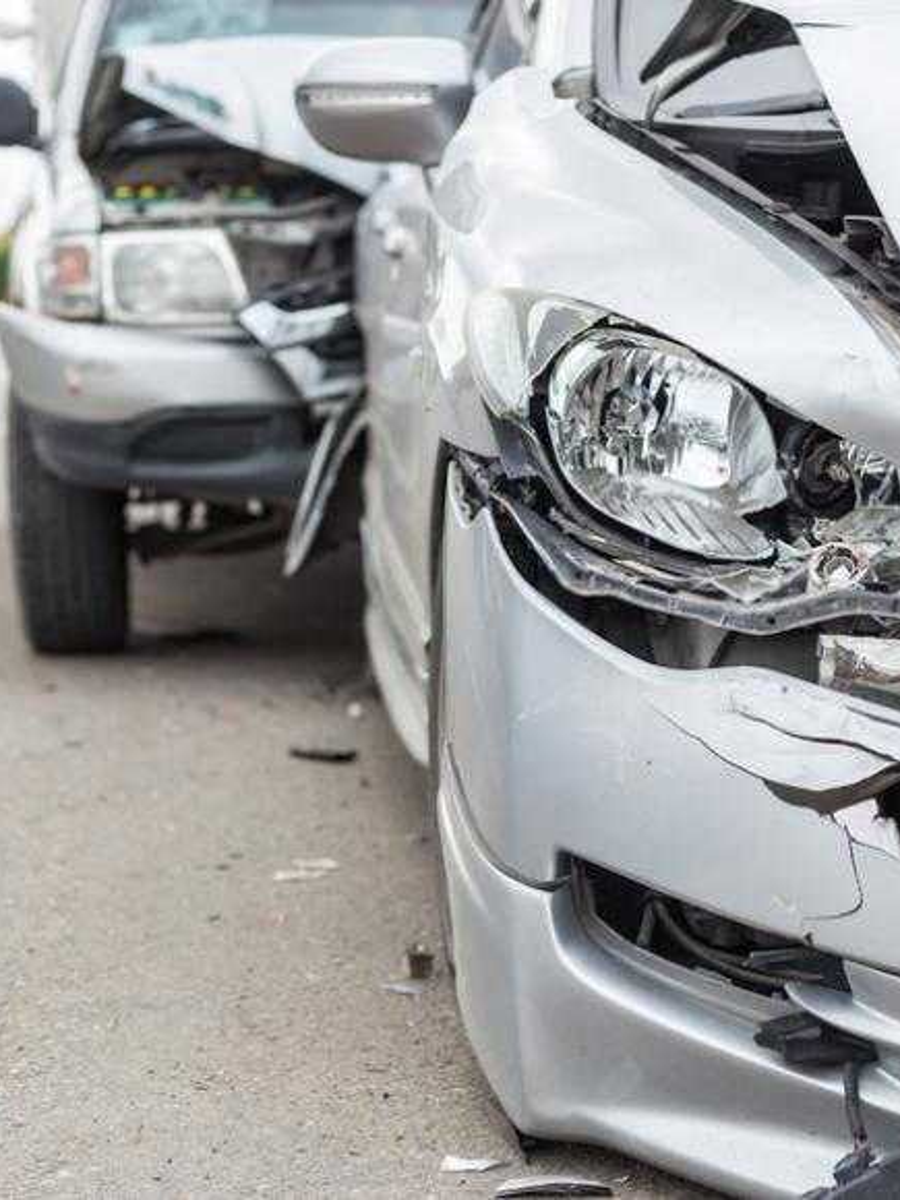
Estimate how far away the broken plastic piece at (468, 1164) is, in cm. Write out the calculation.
Opposite edges: (440, 1160), (506, 1165)
Physical size: about 7.8 cm
Apparent size = sqrt((506 - 440)^2 + (1165 - 1160)^2) = 66 px
Focal length: about 2370 px
Distance = focal length * physical size / apparent size = 2370 * 7.8 / 66 = 280.1 cm
